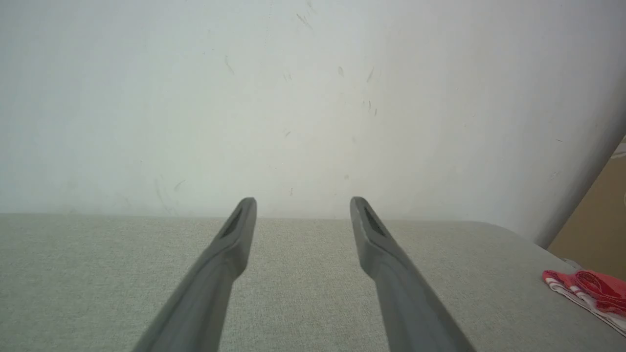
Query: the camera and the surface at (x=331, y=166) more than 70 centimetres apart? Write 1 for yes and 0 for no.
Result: 0
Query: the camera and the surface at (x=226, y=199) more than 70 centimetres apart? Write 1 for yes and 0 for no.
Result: 0
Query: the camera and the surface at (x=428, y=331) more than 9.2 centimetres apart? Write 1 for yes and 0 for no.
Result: 0
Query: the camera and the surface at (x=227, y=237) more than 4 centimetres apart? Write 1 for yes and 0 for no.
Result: 1
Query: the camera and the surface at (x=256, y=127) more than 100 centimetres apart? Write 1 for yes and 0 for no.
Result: 0
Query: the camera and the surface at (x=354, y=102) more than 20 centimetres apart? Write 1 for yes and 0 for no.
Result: 1
